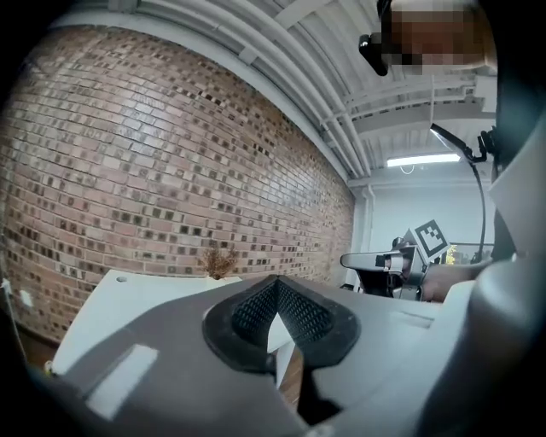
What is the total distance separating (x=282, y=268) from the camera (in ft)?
3.912

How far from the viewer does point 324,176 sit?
1789mm

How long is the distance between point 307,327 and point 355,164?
261.9 centimetres

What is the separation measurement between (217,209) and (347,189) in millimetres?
2704

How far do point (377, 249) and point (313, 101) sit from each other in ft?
9.724

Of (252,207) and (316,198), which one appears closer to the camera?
(252,207)

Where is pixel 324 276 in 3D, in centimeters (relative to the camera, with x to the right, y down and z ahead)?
(78.4, 100.4, 186.1)

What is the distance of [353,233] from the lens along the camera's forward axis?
2896 mm

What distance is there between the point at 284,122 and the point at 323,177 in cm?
94.4

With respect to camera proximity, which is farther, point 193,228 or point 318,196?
point 318,196

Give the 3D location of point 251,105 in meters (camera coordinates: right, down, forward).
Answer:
(-0.206, -0.934, 0.906)

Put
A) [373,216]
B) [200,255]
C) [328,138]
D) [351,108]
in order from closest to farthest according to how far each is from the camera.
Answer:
1. [200,255]
2. [351,108]
3. [328,138]
4. [373,216]

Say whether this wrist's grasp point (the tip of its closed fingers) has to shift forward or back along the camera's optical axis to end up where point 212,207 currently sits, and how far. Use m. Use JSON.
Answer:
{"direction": "forward", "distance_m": 0.644}

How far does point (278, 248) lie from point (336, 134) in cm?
176.9

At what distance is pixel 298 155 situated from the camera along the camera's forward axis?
1344mm

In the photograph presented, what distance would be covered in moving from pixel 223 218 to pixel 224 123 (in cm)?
67.5

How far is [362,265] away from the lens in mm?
183

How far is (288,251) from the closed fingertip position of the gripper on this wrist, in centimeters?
118.9

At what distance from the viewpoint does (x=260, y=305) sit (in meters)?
0.080

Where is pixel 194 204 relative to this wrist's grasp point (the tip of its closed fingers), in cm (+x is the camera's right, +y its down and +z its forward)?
(-47.8, -10.9, 56.5)

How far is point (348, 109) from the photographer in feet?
3.654

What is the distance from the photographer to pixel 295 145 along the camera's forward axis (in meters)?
1.310

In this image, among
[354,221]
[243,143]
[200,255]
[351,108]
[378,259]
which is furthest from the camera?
[354,221]

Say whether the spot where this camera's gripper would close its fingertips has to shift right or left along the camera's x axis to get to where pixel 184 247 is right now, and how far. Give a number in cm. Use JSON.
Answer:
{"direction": "left", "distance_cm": 52.5}

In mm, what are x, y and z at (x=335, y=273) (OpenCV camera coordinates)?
(1145, 1132, 2190)

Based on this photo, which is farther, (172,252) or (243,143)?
(243,143)

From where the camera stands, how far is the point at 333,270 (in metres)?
2.122
